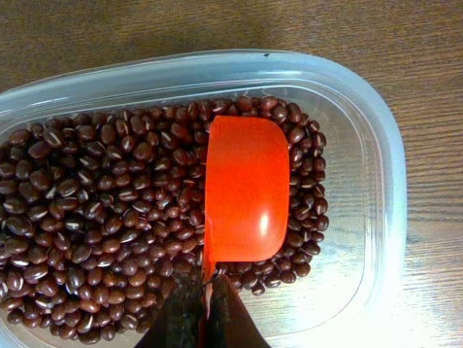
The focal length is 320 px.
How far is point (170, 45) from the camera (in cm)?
16.3
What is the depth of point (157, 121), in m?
0.126
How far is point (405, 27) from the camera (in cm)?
15.9
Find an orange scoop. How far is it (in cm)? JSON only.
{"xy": [247, 175], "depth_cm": 11.1}
